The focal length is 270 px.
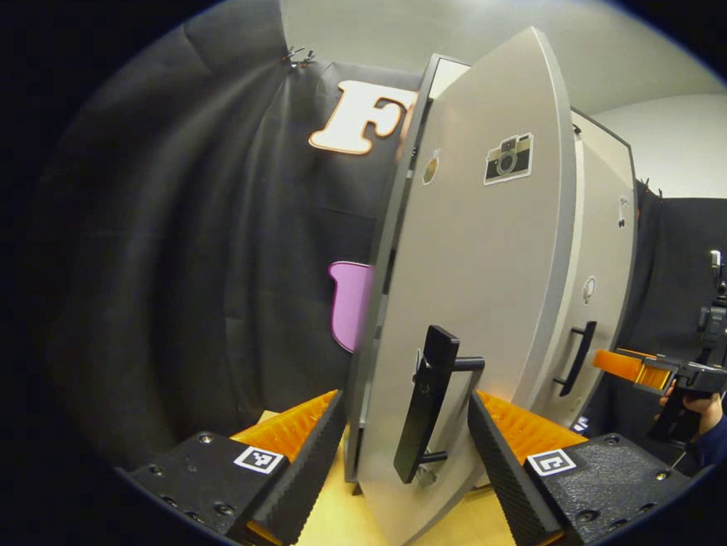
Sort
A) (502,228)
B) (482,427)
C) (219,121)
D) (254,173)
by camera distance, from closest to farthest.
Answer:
(482,427), (502,228), (219,121), (254,173)

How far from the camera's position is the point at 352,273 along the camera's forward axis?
69.2 centimetres

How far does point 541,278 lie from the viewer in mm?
115

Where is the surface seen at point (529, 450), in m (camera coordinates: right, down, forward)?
(0.061, 0.081, 0.067)

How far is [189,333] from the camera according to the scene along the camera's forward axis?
551 millimetres

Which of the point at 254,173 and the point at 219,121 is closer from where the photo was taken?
the point at 219,121

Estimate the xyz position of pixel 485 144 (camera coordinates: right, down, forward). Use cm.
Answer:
(9.7, -12.6, 18.3)

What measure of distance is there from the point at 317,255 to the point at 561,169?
625 mm

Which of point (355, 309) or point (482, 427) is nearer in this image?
point (482, 427)

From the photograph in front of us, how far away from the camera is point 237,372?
63.8 centimetres

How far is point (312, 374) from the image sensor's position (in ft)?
2.330

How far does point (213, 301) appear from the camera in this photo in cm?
61.7

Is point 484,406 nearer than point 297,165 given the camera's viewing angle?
Yes

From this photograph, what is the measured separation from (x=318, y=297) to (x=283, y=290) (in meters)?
0.095

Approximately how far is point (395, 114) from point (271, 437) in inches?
33.05

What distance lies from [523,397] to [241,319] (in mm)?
666

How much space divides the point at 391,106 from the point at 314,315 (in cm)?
72.2

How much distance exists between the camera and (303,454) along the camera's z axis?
3.04 inches

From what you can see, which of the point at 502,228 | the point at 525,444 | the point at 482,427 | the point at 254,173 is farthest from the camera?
the point at 254,173

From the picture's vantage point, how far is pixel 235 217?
621 mm

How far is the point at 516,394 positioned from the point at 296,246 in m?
0.638

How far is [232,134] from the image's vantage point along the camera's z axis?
552 millimetres

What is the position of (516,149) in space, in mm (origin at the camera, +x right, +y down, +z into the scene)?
(102, -101, 145)
